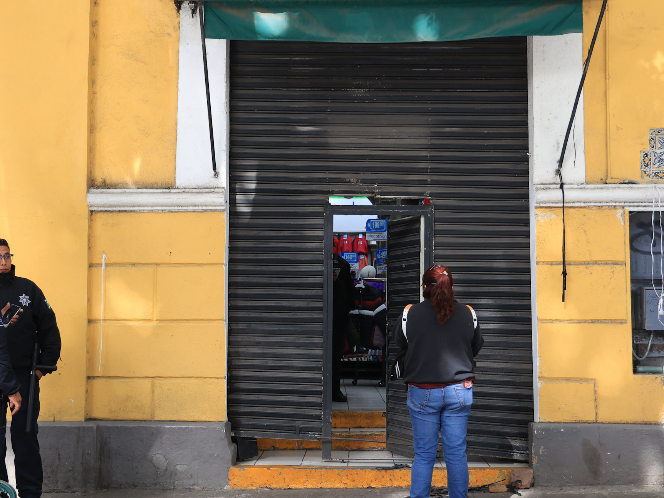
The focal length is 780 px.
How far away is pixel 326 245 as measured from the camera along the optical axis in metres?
6.85

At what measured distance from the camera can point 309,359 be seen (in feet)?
22.4

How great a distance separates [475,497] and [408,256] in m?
2.05

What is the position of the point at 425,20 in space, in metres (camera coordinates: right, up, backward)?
(0.74, 1.83, -6.21)

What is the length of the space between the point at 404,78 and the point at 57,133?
3023 millimetres

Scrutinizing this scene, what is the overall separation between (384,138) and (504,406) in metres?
2.49

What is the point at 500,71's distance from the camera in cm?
680

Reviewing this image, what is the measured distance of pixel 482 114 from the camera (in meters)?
6.82

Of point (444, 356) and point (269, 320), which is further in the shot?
point (269, 320)

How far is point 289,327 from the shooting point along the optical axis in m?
6.83

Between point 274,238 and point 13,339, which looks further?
point 274,238

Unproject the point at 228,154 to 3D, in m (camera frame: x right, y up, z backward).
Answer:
(-0.90, 0.82, -6.74)

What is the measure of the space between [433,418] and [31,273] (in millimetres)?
3481

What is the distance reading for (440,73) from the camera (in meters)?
6.83

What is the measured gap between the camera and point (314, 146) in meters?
6.84

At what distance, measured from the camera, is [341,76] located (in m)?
6.84

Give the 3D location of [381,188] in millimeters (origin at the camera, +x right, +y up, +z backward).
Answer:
(431, 525, -6806)

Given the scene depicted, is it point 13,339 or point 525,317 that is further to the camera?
point 525,317

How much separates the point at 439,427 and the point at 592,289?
6.40 feet

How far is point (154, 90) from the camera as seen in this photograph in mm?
6572

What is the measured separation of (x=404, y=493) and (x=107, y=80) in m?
4.20
